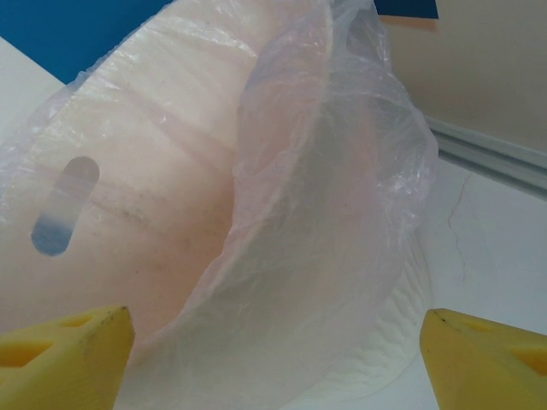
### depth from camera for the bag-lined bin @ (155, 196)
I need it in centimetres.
32.7 cm.

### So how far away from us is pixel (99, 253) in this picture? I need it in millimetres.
297 mm.

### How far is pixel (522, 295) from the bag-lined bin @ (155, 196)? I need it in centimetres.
35.0 cm.

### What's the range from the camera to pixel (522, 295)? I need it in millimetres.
297 mm.

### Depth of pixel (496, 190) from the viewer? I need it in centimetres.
35.1 cm.

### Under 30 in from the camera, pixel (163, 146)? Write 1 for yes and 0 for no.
1

